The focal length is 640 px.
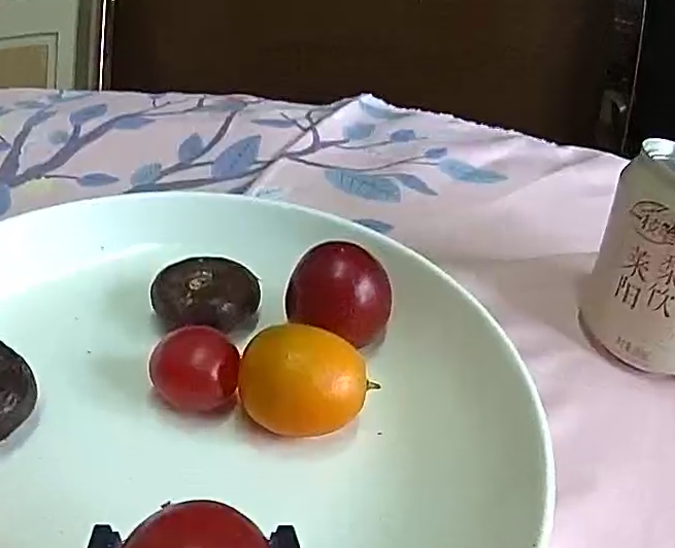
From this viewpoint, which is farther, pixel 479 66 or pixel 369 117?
pixel 479 66

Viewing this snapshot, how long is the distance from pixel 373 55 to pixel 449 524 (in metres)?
0.914

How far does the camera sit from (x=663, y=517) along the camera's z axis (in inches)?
7.59

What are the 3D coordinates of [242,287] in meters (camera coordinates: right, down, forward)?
(-0.036, 0.005, 0.239)

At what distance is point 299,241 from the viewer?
271 millimetres

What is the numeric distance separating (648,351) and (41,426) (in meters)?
0.245

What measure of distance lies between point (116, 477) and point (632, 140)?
2.982 ft

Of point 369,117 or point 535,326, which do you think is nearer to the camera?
point 535,326

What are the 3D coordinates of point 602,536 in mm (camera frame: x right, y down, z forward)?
(92, 80, 185)

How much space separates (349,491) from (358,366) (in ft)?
0.127

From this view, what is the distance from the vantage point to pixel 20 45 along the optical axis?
101.4 cm

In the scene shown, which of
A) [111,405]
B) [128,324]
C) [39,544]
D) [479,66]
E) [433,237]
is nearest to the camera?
[39,544]

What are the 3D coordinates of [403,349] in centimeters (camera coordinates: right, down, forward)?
(2.4, 2.7, 23.2)

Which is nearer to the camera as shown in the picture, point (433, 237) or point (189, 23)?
point (433, 237)

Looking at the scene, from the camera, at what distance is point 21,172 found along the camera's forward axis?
37.6 cm

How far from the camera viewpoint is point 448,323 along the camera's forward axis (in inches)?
8.99

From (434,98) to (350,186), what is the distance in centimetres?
68.8

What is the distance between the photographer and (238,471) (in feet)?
0.624

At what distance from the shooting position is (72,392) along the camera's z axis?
8.30 inches

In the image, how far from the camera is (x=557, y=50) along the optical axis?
91.3 centimetres

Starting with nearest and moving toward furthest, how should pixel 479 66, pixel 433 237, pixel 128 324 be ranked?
pixel 128 324 < pixel 433 237 < pixel 479 66

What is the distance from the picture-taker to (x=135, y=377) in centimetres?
22.0
